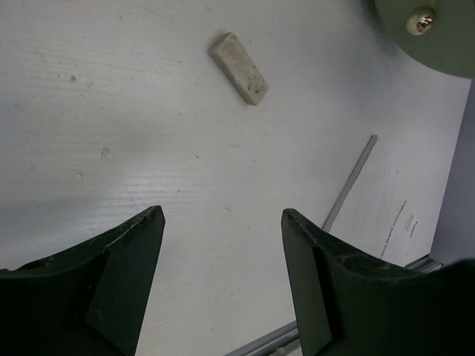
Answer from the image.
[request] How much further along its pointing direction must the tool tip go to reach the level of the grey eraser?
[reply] 11.8cm
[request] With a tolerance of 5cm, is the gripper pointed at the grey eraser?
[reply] yep
